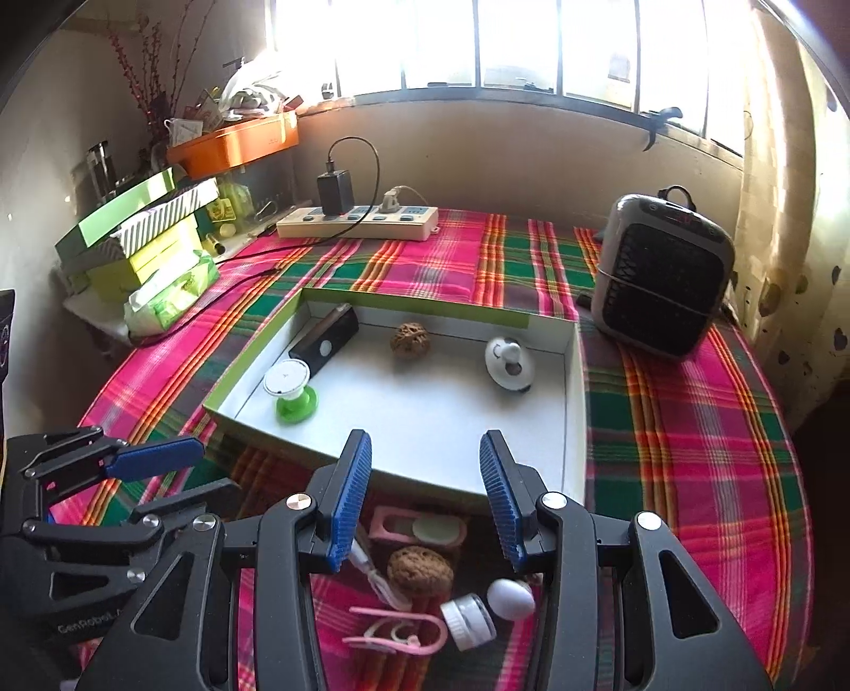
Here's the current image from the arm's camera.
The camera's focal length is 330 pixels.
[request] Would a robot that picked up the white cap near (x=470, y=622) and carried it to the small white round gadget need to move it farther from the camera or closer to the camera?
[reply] Farther
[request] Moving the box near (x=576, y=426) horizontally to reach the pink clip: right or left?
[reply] Left
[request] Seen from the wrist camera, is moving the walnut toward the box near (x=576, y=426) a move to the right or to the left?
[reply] Right
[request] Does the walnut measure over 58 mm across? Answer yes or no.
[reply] No
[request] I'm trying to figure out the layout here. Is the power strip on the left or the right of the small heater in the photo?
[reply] Left
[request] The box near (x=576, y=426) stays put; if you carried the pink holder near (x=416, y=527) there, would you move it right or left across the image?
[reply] Right
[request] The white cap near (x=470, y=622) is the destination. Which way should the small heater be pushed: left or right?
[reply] Left
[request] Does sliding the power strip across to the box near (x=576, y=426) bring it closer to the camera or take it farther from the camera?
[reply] Closer
